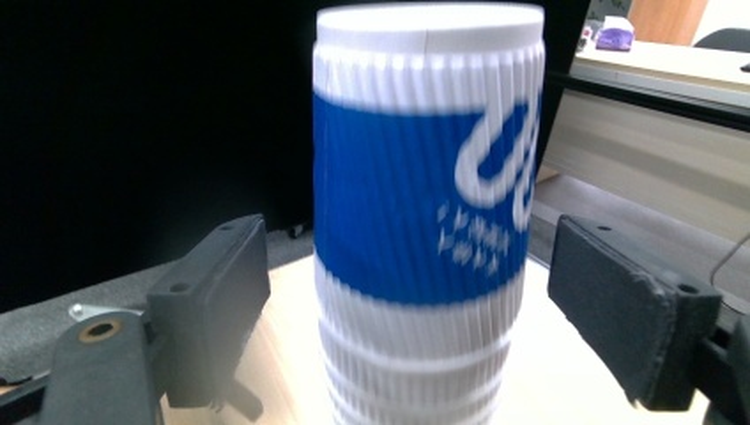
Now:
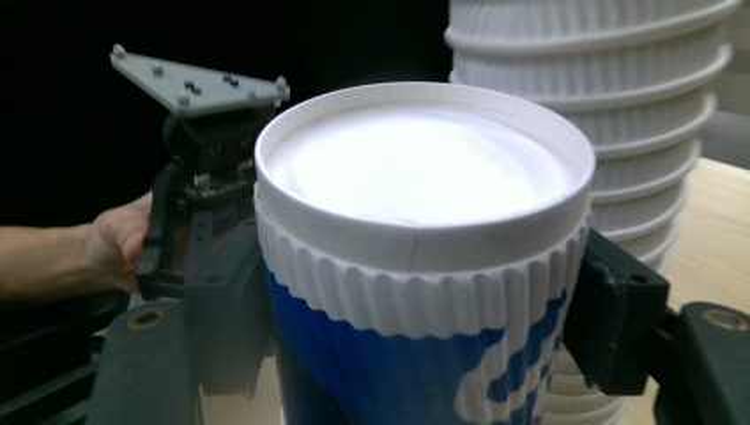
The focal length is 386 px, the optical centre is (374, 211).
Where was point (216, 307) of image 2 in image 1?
moved
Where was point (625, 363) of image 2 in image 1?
on the gripper
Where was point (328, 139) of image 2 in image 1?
out of view
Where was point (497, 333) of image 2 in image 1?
on the gripper
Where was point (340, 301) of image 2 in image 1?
moved
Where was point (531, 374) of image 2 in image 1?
on the gripper
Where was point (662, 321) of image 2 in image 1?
on the gripper
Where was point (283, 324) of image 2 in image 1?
on the gripper
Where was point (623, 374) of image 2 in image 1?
on the gripper
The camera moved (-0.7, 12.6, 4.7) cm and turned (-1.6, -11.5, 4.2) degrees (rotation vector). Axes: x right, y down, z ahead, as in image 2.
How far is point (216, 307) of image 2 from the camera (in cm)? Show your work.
Match in image 1: it moved, so can't triangulate
Estimated depth ≈ 7.0 cm
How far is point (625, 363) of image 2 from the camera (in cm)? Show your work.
Match in image 1: it moves with the camera, so can't triangulate
Estimated depth ≈ 7.3 cm
